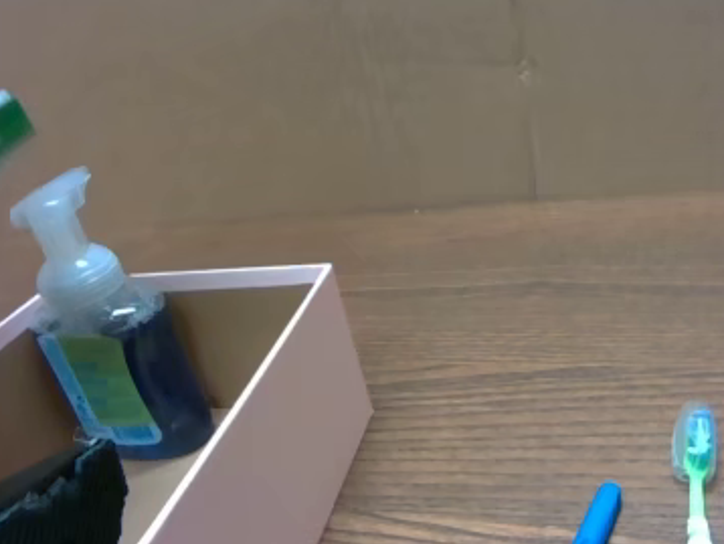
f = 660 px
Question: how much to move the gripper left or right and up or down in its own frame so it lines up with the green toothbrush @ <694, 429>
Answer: Right by 0.128 m / down by 0.142 m.

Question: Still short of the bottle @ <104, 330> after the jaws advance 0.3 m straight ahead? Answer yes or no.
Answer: No.

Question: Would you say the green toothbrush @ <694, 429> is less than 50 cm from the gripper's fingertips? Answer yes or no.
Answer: Yes.

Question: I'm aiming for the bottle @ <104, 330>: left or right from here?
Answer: Left.

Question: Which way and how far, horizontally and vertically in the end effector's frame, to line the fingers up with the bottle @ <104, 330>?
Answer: Left by 0.174 m / down by 0.120 m.

